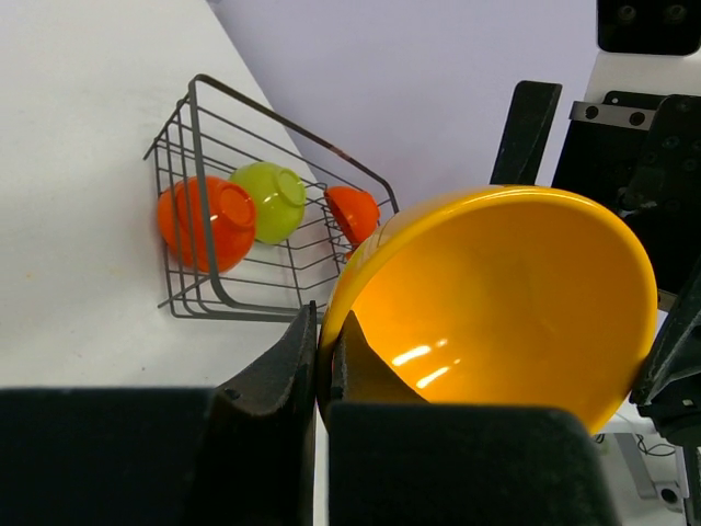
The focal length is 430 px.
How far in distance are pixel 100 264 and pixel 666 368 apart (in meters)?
0.417

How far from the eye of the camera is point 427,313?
0.580ft

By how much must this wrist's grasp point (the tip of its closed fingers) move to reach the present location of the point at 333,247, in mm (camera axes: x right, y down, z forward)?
(-20, -48, 559)

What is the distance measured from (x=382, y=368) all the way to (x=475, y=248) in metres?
0.089

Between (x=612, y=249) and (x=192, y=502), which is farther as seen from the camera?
(x=612, y=249)

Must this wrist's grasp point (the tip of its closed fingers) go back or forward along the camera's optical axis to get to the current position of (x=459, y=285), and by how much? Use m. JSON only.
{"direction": "forward", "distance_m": 0.025}

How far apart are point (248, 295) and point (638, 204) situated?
41.9 centimetres

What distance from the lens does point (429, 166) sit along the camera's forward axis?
742 millimetres

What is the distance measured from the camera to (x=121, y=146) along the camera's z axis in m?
0.458

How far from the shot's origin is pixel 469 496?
29mm

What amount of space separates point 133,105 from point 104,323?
10.57 inches

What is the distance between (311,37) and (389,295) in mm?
683

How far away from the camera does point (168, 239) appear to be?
432 millimetres

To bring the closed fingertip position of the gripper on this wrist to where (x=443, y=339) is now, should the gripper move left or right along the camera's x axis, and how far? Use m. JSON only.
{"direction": "right", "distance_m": 0.046}

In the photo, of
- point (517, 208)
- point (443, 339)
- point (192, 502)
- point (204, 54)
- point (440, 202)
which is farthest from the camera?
point (204, 54)

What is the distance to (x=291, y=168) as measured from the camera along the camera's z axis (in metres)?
0.711

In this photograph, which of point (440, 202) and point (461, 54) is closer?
point (440, 202)

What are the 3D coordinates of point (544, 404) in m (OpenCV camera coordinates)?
(0.077, 0.055, 0.167)

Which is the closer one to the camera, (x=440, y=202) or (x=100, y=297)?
(x=440, y=202)

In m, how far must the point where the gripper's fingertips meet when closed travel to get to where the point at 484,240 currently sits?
0.064

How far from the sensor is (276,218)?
529 mm

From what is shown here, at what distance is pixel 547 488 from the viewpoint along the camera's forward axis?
0.030 meters

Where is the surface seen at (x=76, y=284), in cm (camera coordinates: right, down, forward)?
(-23.5, 1.6, 36.6)

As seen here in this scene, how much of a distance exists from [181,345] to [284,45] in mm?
561

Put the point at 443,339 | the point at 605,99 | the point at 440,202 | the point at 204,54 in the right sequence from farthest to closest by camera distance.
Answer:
the point at 204,54 > the point at 605,99 > the point at 443,339 > the point at 440,202

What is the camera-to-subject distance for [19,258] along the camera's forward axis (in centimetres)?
33.8

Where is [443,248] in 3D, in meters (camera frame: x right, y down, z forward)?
(0.036, -0.007, 0.165)
